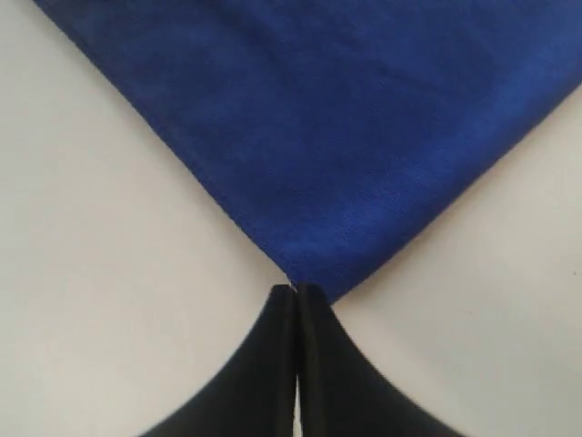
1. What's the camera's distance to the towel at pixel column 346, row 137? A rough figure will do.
24cm
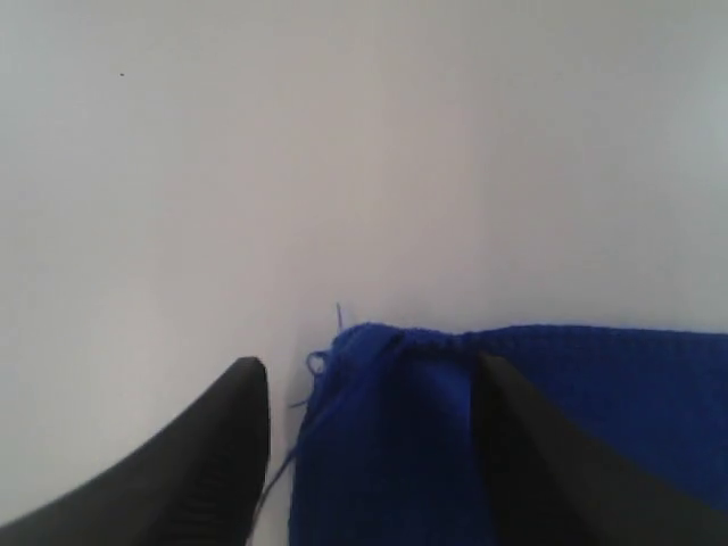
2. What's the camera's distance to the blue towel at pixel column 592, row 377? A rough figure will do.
15cm
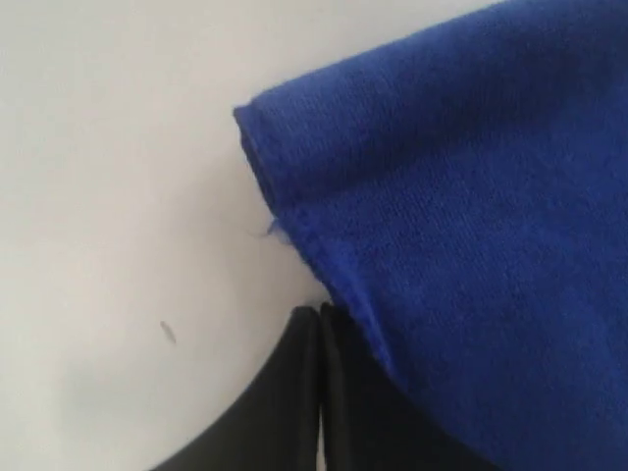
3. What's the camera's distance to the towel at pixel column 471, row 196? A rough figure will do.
12cm
